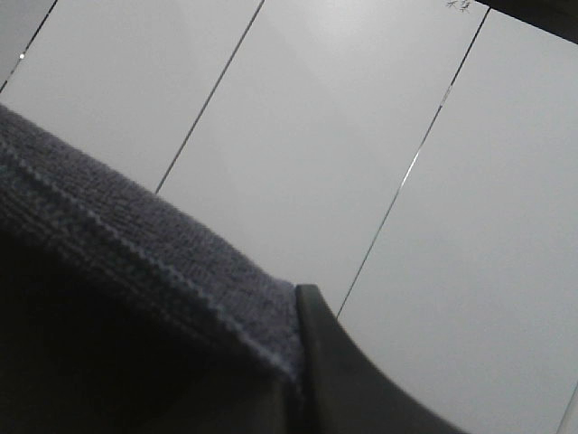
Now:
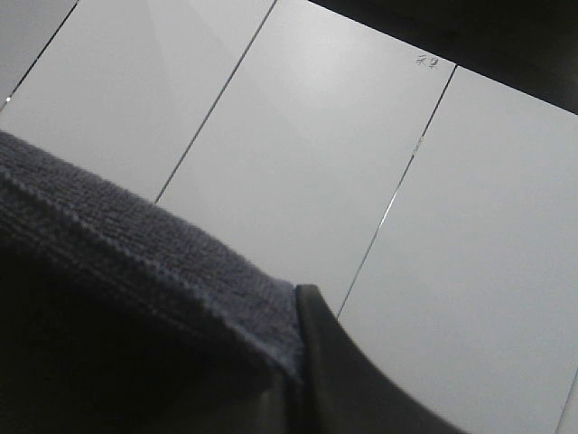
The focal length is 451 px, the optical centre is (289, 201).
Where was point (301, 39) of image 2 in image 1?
out of view
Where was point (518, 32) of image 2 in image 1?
out of view
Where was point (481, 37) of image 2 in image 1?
out of view
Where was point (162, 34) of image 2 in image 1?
out of view
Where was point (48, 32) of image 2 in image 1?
out of view
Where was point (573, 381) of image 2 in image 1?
out of view
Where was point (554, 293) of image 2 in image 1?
out of view
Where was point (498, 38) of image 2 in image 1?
out of view
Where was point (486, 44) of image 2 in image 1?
out of view
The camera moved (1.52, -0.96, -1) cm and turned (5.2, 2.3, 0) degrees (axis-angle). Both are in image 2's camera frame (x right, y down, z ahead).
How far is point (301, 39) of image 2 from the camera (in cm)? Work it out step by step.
In image 1: out of view, so can't triangulate
Estimated depth ≈ 86.2 cm
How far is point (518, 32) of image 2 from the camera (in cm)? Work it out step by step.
In image 1: out of view, so can't triangulate
Estimated depth ≈ 264.0 cm
